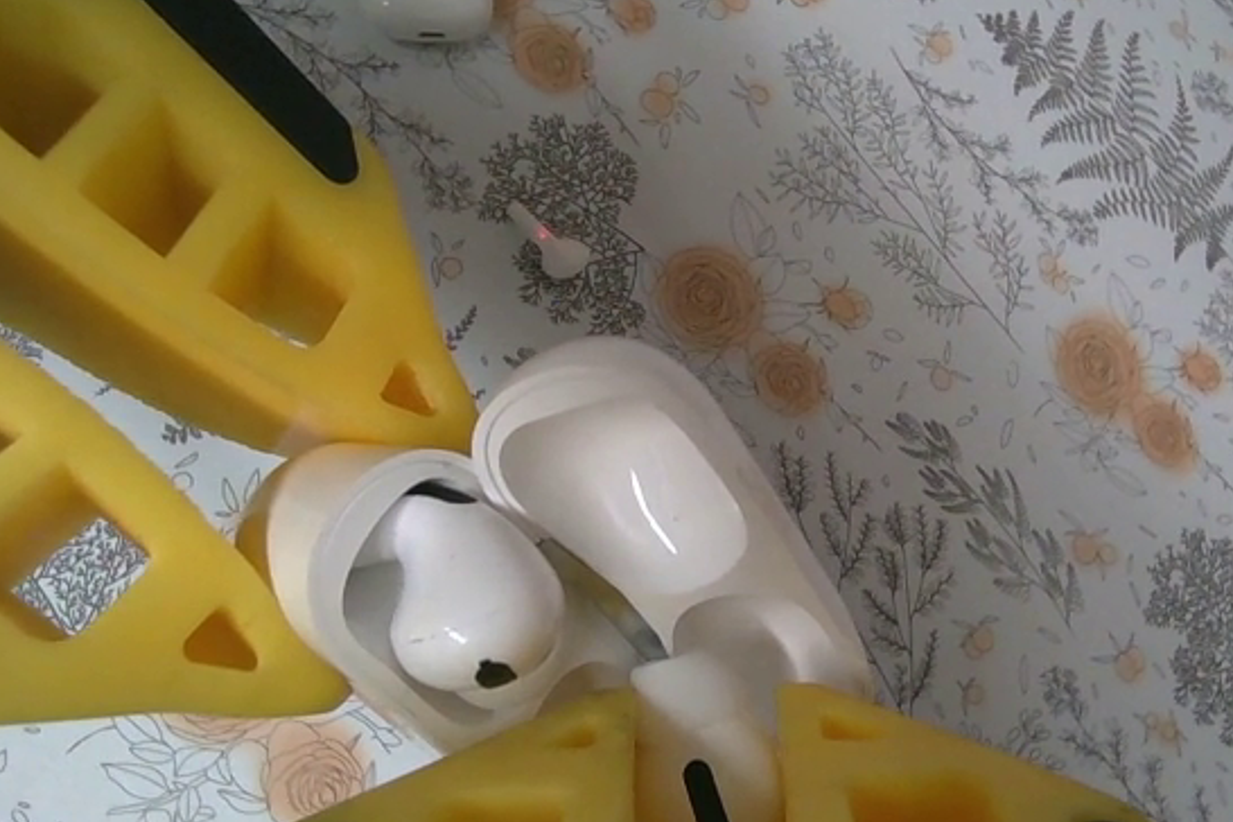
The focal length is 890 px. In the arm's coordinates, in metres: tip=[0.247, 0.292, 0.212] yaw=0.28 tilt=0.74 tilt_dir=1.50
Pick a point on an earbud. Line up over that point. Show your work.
Earbud: pixel (484, 599)
Going straight down, the gripper lands at: (704, 730)
Gap right in the image ≈ -0.024 m
Gap up in the image ≈ 0.014 m
Image right, in the arm's axes = (cos(yaw), sin(yaw)) = (cos(0.28), sin(0.28)) = (0.961, 0.276)
Image up, in the arm's axes = (-sin(yaw), cos(yaw)) = (-0.276, 0.961)
Move = gap right · image right + gap up · image up = -0.024 · (0.961, 0.276) + 0.014 · (-0.276, 0.961) = (-0.027, 0.007) m
Goal = tip + move = (0.247, 0.292) + (-0.027, 0.007) = (0.220, 0.299) m
Distance to move = √((-0.027)² + 0.007²) = 0.028 m
Lined up already (within 0.02 m)? 0.028 ≥ 0.02, so no
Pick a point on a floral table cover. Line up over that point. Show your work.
Floral table cover: pixel (990, 163)
Going straight down, the gripper lands at: (704, 730)
Gap right in the image ≈ 0.194 m
Gap up in the image ≈ 0.198 m
Image right, in the arm's axes = (cos(yaw), sin(yaw)) = (cos(0.28), sin(0.28)) = (0.961, 0.276)
Image up, in the arm's axes = (-sin(yaw), cos(yaw)) = (-0.276, 0.961)
Move = gap right · image right + gap up · image up = 0.194 · (0.961, 0.276) + 0.198 · (-0.276, 0.961) = (0.132, 0.244) m
Goal = tip + move = (0.247, 0.292) + (0.132, 0.244) = (0.379, 0.536) m
Distance to move = √(0.132² + 0.244²) = 0.277 m
Lined up already (within 0.02 m)? 0.277 ≥ 0.02, so no
